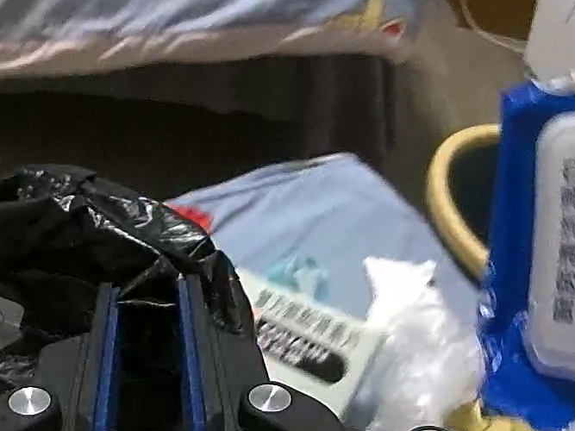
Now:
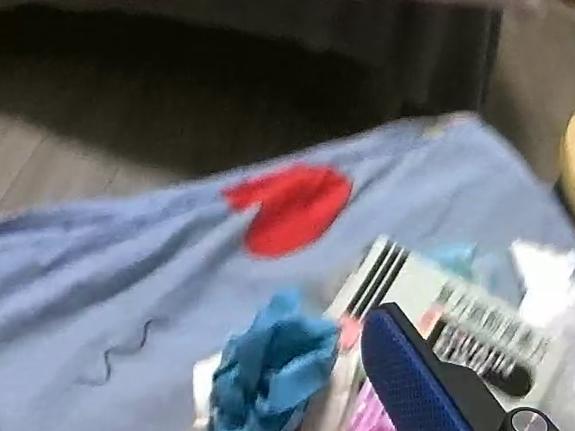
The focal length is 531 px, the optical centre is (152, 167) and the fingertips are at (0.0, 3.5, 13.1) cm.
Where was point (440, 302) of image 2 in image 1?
[259, 305]
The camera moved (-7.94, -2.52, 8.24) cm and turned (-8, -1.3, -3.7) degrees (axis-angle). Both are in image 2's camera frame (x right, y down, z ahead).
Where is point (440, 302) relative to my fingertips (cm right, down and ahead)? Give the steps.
In image 1: (259, 305)
Lens distortion: too large to triangulate
Depth by eye ≈ 24.0 cm
Right of the camera ≈ 14.9 cm
Down from the camera ≈ 7.0 cm
From the fingertips = (right, down, depth) - fingertips = (14.9, 7.0, 24.0) - (0.0, 3.5, 13.1) = (14.9, 3.5, 10.9) cm
Between the fingers? no
